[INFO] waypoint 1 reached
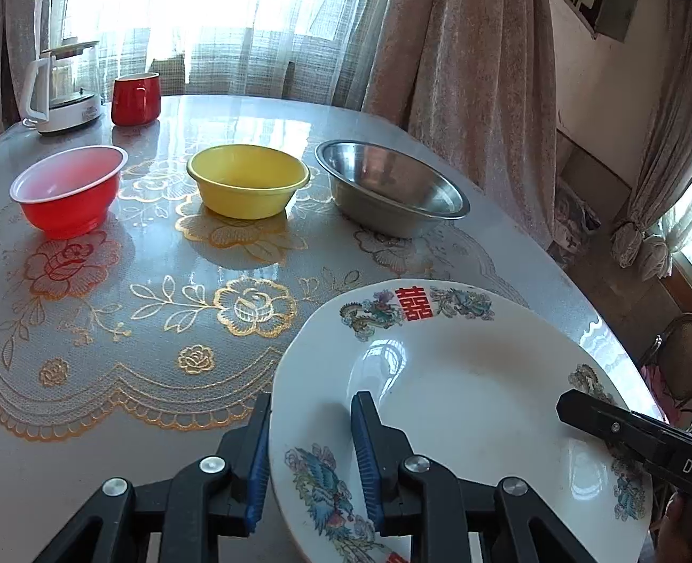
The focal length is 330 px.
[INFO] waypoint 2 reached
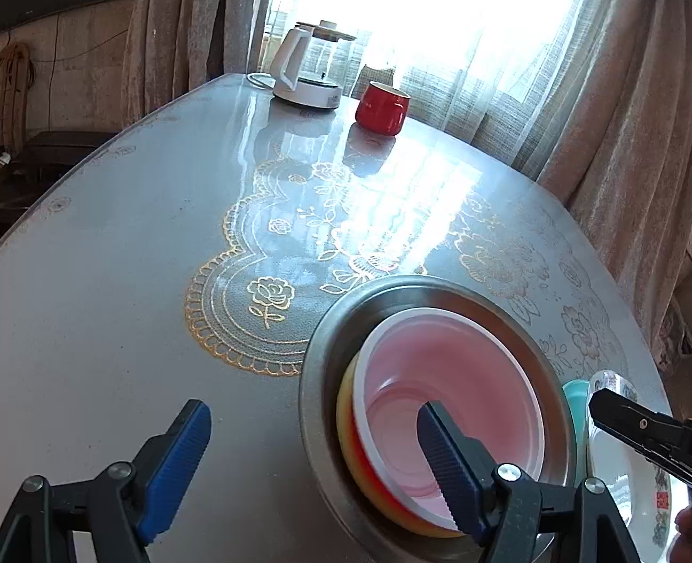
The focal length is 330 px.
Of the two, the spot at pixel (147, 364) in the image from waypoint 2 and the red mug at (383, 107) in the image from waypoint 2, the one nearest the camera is the spot at pixel (147, 364) in the image from waypoint 2.
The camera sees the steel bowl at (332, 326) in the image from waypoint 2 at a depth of 15.3 cm.
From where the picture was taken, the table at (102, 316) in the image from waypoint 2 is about 16.4 cm away.
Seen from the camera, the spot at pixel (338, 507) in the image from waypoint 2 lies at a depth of 9.6 cm.
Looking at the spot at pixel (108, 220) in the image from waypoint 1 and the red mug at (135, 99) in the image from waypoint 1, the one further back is the red mug at (135, 99) in the image from waypoint 1.
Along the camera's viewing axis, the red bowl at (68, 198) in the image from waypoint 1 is 17.2 cm out.
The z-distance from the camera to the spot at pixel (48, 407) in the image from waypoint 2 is 11.3 cm.
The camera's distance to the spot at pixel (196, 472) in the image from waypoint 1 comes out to 6.6 cm.
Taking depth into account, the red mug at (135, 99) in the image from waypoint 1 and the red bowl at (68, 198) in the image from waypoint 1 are 33.5 cm apart.
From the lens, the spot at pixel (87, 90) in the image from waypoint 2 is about 86.4 cm away.
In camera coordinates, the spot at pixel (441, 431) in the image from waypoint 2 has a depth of 9.3 cm.
